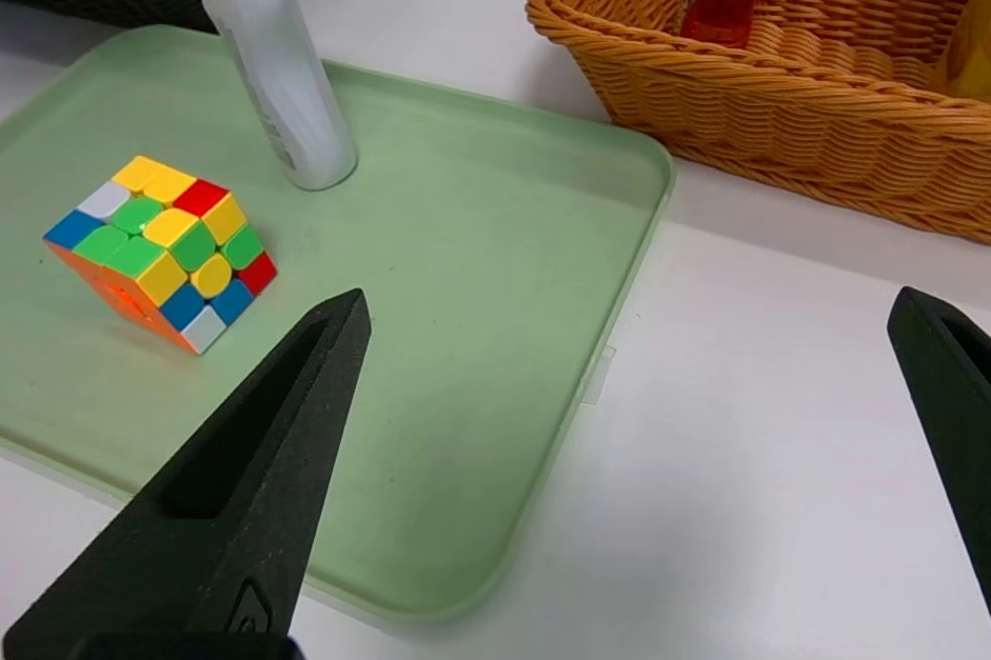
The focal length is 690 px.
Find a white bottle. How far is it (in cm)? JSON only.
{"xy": [274, 74], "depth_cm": 33.1}
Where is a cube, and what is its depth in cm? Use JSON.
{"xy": [157, 242], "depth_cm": 27.4}
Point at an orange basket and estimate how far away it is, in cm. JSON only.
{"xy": [808, 113], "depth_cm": 29.3}
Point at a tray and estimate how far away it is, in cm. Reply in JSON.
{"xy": [484, 223], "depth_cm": 35.9}
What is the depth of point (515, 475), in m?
0.277
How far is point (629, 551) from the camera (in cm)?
26.0
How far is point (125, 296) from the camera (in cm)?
28.7
